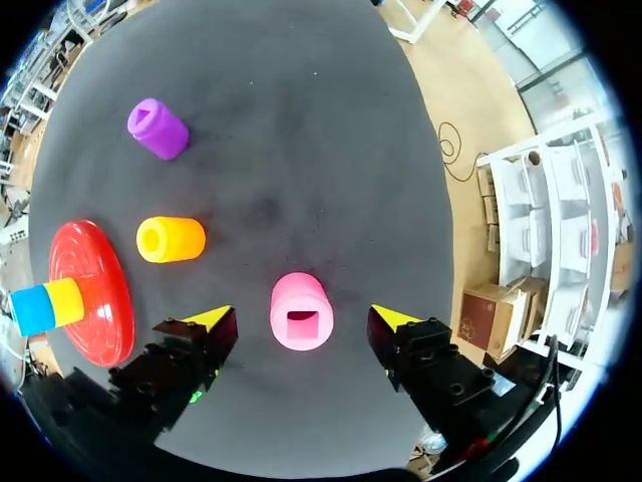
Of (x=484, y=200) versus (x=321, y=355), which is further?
(x=484, y=200)

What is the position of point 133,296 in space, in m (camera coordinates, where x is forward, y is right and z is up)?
(0.148, -0.171, -0.061)

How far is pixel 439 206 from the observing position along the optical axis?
169 millimetres

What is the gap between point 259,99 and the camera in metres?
0.16

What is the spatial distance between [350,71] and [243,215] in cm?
17.4

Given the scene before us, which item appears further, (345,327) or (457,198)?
(457,198)

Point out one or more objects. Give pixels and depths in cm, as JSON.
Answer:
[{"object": "pink cylinder", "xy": [298, 299], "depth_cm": 10.3}]

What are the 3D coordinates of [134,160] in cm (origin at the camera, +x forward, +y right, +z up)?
(14.8, -17.4, 7.4)

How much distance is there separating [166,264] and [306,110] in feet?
0.59

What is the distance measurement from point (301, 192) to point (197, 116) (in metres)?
0.12

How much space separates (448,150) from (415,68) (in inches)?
24.22

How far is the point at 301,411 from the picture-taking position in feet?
0.52

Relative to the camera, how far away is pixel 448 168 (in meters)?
0.96

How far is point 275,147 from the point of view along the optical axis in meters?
0.16

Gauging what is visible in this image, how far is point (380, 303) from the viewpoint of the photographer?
165 millimetres

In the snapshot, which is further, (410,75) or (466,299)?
(466,299)

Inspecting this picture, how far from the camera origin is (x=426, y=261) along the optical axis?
0.17 meters

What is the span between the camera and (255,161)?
0.16 m
